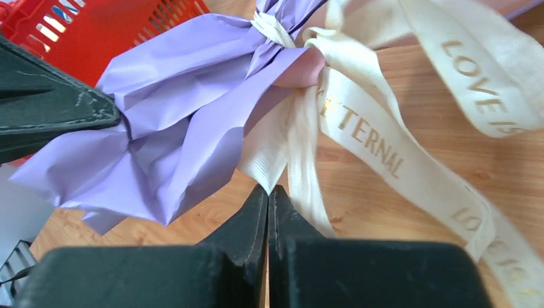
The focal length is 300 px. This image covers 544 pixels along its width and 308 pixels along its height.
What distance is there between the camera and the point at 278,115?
0.433 feet

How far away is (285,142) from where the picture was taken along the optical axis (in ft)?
0.434

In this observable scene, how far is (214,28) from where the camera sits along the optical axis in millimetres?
158

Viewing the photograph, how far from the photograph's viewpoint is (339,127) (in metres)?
0.120

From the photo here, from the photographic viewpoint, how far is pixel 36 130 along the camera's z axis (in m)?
0.144

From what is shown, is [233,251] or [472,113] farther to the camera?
[472,113]

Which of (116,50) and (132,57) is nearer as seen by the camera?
(132,57)

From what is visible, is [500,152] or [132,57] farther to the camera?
[500,152]

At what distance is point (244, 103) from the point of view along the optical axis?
11.6 cm

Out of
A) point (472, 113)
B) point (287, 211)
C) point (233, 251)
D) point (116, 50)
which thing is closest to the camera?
point (233, 251)

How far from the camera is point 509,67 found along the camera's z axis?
110 mm

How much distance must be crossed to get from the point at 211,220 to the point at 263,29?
0.234m

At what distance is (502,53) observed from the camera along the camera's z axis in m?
0.110

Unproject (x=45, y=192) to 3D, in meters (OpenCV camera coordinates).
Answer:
(-0.103, 0.018, 0.135)

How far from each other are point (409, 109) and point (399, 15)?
0.148m

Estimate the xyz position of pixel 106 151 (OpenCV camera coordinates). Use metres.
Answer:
(-0.085, -0.001, 0.152)

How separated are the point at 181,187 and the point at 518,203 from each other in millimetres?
198

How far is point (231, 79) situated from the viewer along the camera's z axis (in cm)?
15.0

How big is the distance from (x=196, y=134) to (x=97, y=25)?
15.11 inches

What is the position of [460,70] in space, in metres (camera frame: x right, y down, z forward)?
(0.073, -0.032, 0.117)

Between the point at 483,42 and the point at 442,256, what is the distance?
11.0 centimetres

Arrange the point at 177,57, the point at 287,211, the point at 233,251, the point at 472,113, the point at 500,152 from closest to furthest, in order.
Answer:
1. the point at 233,251
2. the point at 287,211
3. the point at 472,113
4. the point at 177,57
5. the point at 500,152

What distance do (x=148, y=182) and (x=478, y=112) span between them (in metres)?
0.152
